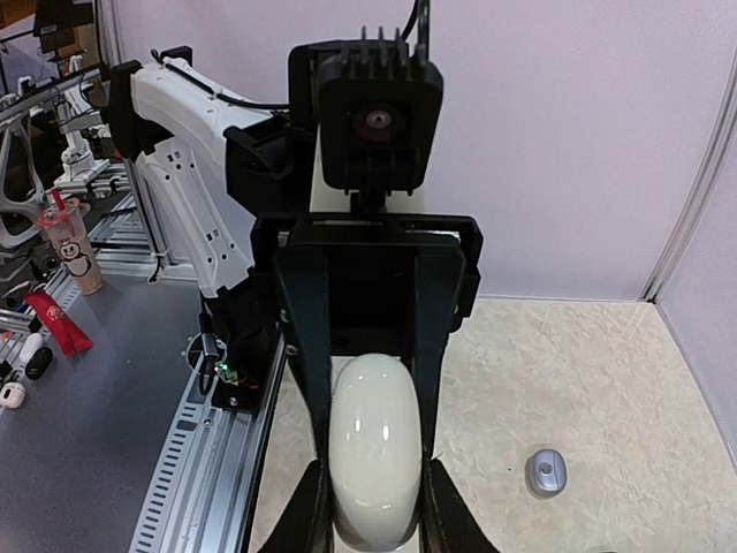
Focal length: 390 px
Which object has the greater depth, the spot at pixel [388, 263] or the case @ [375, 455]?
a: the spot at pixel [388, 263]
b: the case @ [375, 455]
a

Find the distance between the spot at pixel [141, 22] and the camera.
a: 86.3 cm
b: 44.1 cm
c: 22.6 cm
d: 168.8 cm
b

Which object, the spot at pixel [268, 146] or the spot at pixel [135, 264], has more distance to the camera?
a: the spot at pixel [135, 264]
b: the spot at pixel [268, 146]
a

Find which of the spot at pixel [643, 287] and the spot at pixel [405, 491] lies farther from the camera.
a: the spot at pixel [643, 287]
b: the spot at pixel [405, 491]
a

